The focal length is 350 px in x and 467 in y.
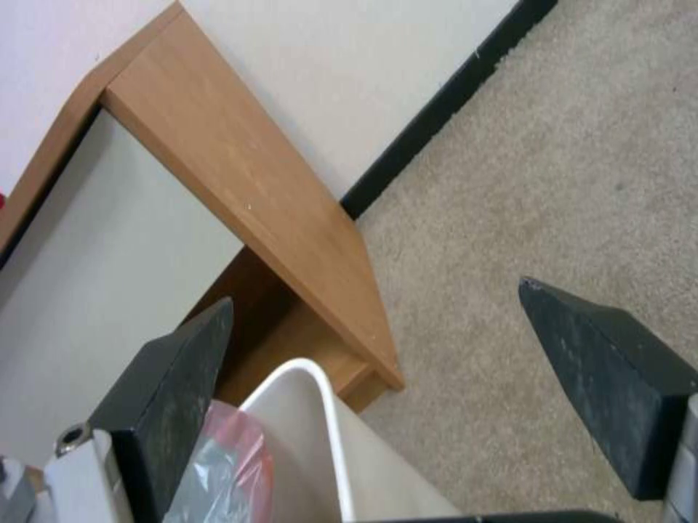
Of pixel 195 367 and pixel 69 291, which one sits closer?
pixel 195 367

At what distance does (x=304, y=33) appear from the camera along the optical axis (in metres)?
0.617

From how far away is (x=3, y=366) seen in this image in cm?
37.5

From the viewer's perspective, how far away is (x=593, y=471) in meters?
0.331

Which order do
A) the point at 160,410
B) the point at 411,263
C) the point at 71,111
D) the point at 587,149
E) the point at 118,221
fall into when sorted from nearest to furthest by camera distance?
the point at 160,410 < the point at 71,111 < the point at 118,221 < the point at 587,149 < the point at 411,263

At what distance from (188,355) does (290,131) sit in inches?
24.86

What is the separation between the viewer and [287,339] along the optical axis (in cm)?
65.5

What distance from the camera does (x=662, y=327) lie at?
1.142ft

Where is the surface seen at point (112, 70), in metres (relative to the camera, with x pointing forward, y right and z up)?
(0.294, -0.200, 0.121)

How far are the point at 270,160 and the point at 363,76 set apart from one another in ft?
0.844

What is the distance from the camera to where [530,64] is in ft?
2.169

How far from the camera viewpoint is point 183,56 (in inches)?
17.27

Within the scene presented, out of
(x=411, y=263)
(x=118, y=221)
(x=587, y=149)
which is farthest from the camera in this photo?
(x=411, y=263)

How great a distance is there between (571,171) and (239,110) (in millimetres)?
486

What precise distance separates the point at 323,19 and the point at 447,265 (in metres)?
0.383

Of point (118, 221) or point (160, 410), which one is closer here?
point (160, 410)

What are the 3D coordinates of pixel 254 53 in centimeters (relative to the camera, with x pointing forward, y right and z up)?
(61.3, -16.6, 27.4)

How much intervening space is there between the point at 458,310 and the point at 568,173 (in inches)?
8.48

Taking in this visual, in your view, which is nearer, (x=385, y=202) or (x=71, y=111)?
(x=71, y=111)

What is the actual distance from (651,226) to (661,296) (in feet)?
0.242

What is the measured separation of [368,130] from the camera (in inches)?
28.47

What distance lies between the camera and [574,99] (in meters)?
0.556

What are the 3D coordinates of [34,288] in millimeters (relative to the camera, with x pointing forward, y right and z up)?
(344, -311, -19)
